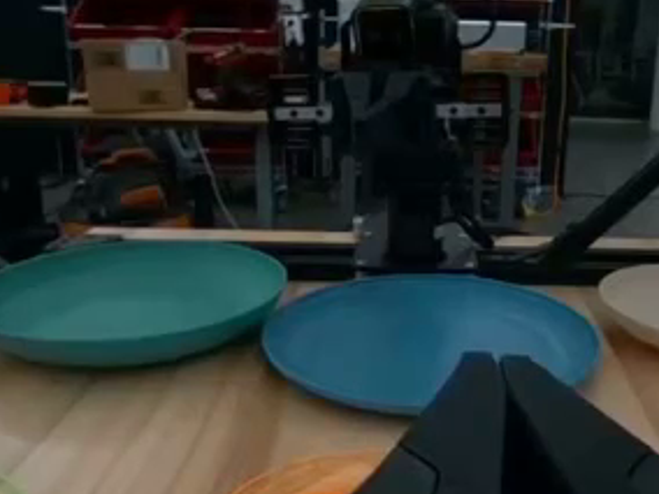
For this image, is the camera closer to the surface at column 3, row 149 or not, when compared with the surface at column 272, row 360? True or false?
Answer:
False
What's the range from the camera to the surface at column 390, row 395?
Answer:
49.5 centimetres
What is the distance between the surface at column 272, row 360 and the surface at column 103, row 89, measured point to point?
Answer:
229.8 centimetres
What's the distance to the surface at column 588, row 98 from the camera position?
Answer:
447.0 centimetres
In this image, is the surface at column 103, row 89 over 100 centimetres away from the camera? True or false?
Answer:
True
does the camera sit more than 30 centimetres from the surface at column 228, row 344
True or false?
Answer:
True
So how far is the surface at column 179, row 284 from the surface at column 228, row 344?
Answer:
10.9 centimetres
